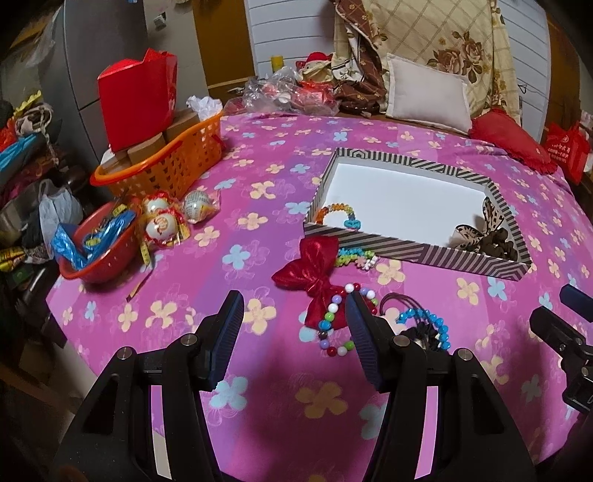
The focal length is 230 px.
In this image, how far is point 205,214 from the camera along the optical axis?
0.338 metres

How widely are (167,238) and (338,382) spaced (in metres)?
0.301

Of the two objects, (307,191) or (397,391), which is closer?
(397,391)

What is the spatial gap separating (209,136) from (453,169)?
20.25 inches

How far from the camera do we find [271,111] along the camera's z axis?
75.5cm

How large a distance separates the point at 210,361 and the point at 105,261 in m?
0.285

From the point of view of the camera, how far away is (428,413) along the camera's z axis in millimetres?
135

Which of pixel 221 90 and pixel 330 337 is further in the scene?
pixel 221 90

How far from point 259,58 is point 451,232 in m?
1.272

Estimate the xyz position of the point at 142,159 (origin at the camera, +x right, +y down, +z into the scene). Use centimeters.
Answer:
(-26.0, -14.4, 31.4)

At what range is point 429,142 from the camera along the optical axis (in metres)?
0.501

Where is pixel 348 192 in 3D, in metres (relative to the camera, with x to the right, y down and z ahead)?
(0.090, -0.081, 0.362)

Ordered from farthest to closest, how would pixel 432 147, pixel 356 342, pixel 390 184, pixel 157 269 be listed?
pixel 432 147 > pixel 390 184 > pixel 157 269 > pixel 356 342

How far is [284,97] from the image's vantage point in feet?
2.659

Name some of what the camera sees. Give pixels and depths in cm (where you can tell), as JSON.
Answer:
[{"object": "red bowl", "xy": [96, 241], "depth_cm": 24.3}, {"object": "orange basket", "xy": [167, 167], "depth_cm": 34.8}, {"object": "red bow", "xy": [315, 274], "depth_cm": 23.8}, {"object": "striped box", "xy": [415, 252], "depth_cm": 24.1}, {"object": "small pastel bracelet", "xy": [356, 256]}, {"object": "blue bead bracelet", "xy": [439, 322]}]

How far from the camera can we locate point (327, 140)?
0.535 metres

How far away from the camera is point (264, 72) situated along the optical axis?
3.292ft

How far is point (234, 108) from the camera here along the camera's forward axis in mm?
857
